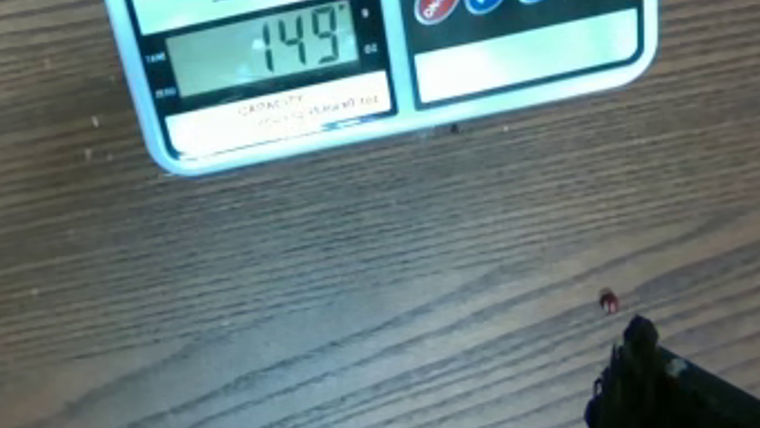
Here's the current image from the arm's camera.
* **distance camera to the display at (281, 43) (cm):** 20
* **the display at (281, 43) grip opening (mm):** 16
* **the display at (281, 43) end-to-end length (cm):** 5
